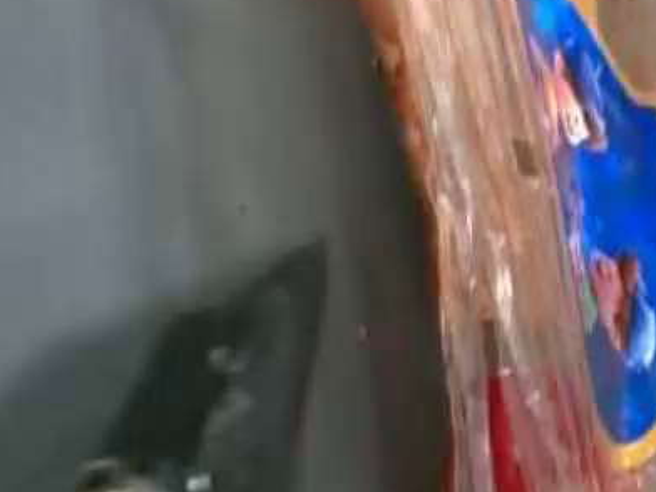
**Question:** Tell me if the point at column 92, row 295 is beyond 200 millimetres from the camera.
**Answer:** No

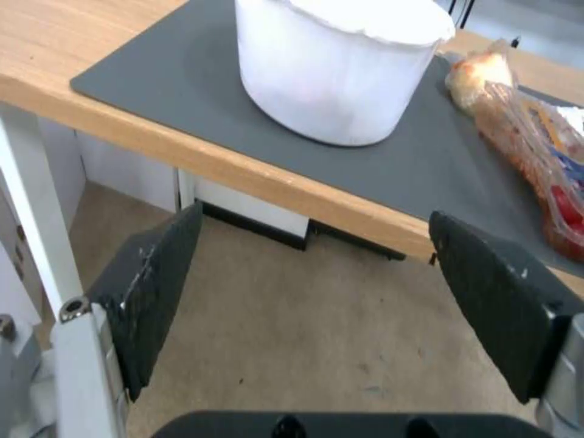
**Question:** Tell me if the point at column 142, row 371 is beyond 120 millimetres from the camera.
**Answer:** No

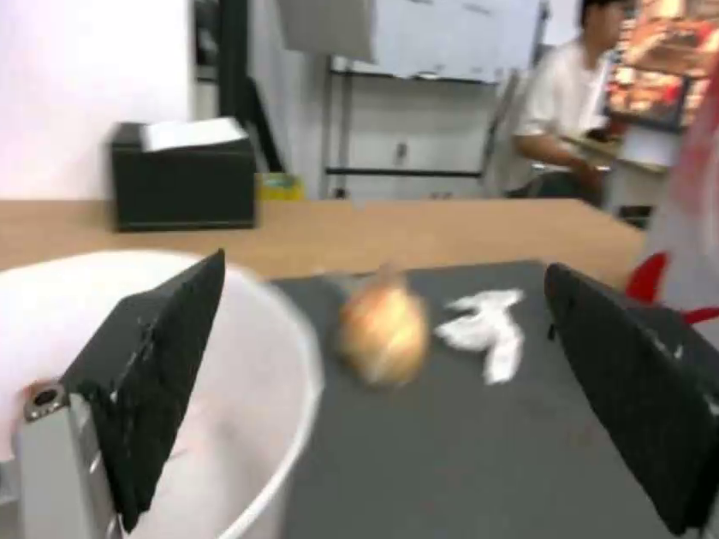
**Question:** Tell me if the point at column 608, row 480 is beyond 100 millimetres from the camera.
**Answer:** Yes

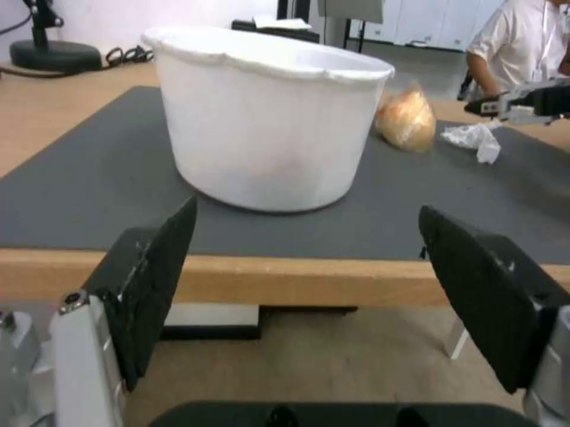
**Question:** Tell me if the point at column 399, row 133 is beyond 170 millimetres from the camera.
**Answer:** Yes

